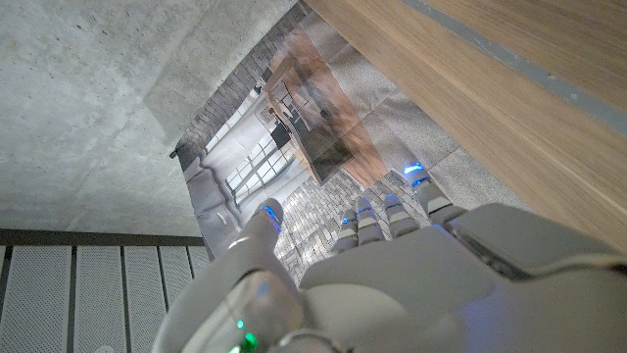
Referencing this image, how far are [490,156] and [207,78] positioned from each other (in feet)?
3.321

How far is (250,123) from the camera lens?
0.813 metres

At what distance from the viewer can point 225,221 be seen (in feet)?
2.658

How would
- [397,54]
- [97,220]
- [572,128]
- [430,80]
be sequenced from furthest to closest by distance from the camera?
[97,220], [397,54], [430,80], [572,128]

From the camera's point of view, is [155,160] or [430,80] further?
[155,160]

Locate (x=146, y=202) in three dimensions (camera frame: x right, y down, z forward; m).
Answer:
(-0.986, 0.082, 1.275)

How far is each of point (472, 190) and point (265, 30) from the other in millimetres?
920

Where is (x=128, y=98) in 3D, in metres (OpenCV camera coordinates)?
(-0.717, -0.315, 0.838)

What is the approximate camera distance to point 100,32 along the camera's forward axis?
0.675 metres

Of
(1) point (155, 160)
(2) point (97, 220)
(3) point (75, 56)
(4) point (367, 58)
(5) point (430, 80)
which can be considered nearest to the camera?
(5) point (430, 80)

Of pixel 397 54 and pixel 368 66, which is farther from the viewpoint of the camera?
pixel 368 66

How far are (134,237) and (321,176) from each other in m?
1.444

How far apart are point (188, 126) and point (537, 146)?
3.904ft

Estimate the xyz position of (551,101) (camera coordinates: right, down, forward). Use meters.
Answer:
(0.235, -0.078, 0.216)

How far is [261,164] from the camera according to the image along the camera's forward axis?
78.3 cm

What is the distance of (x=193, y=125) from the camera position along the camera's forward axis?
1.030 meters

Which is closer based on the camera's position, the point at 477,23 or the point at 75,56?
the point at 477,23

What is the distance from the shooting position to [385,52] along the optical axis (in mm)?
486

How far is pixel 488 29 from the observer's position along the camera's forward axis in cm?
22.2

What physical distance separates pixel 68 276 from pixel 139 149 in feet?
2.229

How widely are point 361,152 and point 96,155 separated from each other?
44.06 inches

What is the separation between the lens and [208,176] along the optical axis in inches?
35.95

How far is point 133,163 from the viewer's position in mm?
1047
